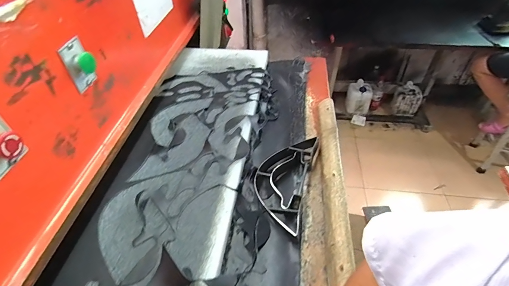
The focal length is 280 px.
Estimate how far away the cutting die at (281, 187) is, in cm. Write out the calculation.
Endpoints: (316, 137), (293, 237)
True span: about 23.5 cm
Apparent span = sqrt((316 - 293)^2 + (237 - 137)^2) = 103 px
Distance = focal length * true span / apparent span = 280 * 23.5 / 103 = 63.9 cm
